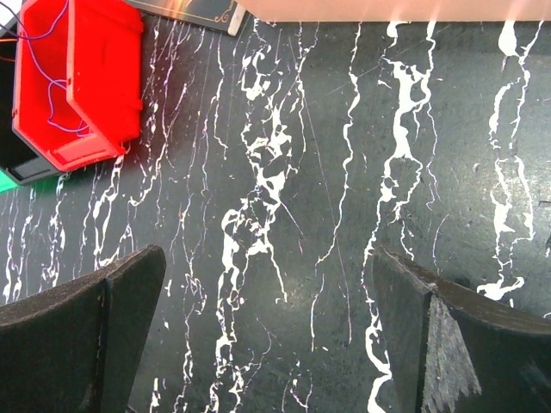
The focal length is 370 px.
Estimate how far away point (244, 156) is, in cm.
30.9
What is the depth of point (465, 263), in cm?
20.6
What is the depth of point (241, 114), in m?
0.31
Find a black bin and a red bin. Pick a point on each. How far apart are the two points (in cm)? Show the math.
Black bin: at (3, 146), depth ≈ 47.9 cm
Red bin: at (87, 53), depth ≈ 34.6 cm
Offset in the image plane ≈ 19.1 cm
Depth offset = 47.9 - 34.6 = 13.3 cm
Total distance = sqrt(offset in the image plane^2 + depth offset^2) = sqrt(19.1^2 + 13.3^2) = 23.3 cm
